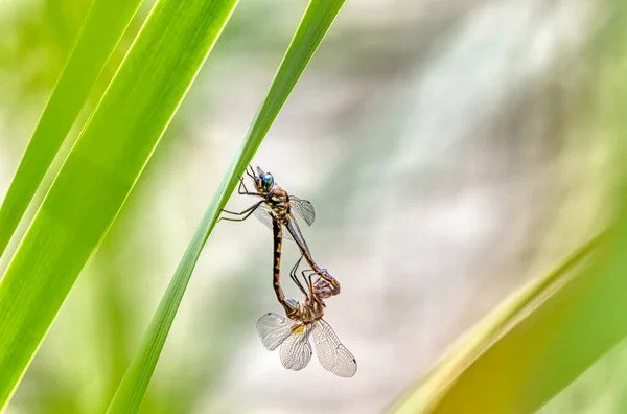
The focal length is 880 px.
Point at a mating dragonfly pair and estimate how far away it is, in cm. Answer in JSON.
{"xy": [308, 285], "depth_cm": 28.9}
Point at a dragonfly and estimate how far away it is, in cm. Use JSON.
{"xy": [301, 324], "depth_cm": 28.5}
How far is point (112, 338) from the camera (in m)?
0.23
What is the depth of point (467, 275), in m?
0.43
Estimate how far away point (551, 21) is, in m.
0.38
